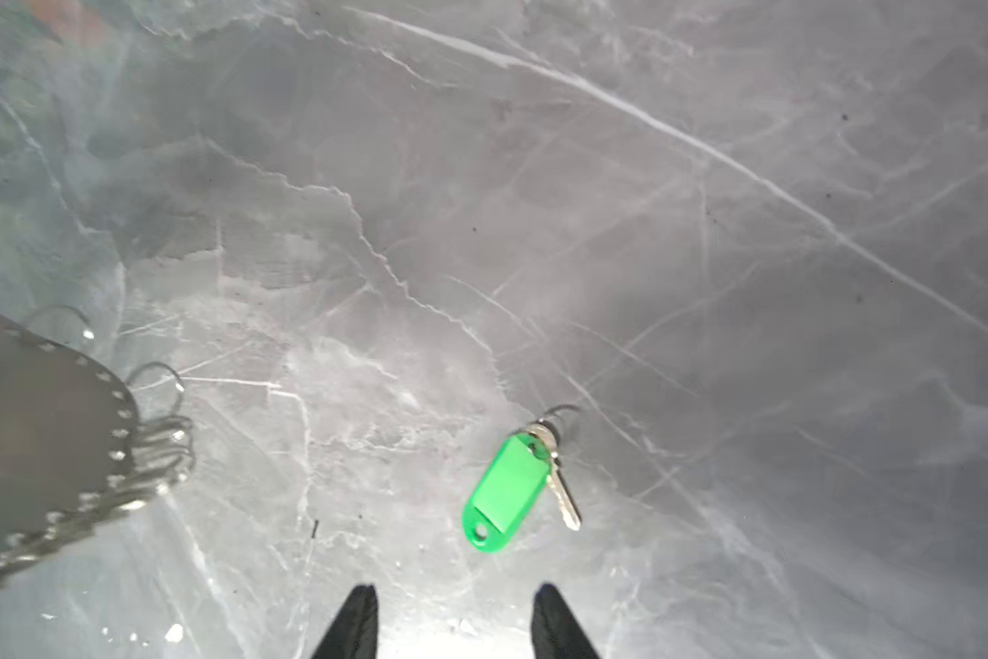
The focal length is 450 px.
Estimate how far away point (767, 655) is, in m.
0.141
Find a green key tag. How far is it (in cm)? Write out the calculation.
Location: (515, 478)
Opposite edges: (473, 545), (539, 440)
Size in the image = √((539 − 473)² + (545 − 440)²) = 124 px
Real size ≈ 4.9 cm
Depth = focal length × real size / size in the image = 450 × 4.9 / 124 = 17.8 cm
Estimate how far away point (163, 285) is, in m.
0.296
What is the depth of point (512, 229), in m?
0.198
